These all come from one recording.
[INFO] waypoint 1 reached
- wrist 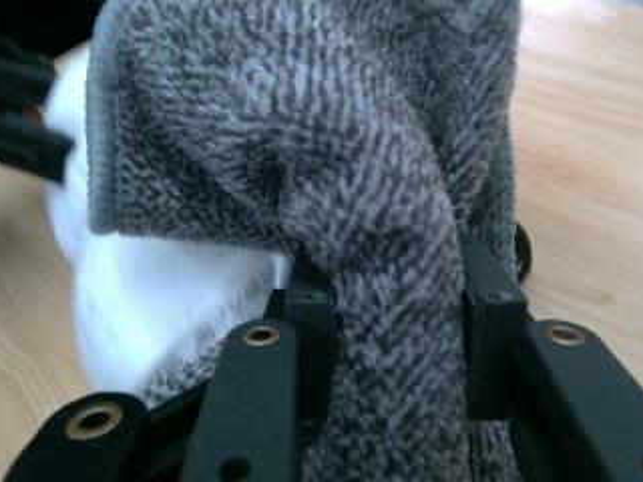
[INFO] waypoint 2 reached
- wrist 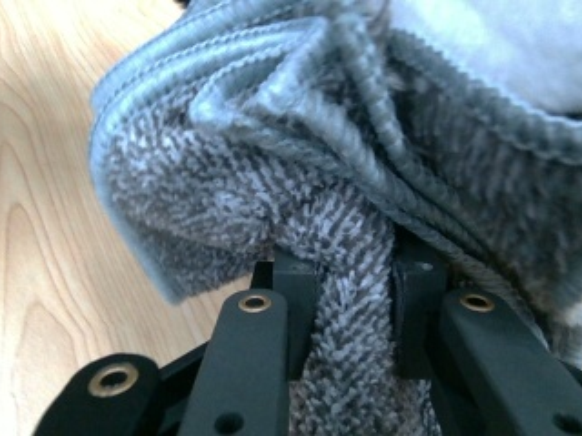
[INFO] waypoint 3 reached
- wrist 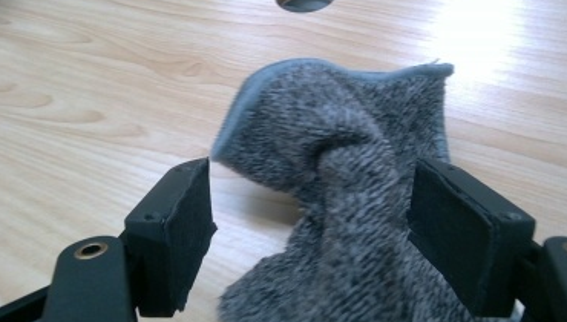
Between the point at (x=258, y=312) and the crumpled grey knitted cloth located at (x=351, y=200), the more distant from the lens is the point at (x=258, y=312).
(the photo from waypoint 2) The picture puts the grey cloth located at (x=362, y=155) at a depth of 0.075m.
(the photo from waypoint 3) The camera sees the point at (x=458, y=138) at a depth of 0.183m.
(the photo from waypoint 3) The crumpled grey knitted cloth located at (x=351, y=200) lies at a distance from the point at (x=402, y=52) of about 0.149m.
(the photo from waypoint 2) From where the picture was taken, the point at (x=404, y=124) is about 0.075m away.
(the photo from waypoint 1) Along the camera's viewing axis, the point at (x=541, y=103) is 0.271m out.
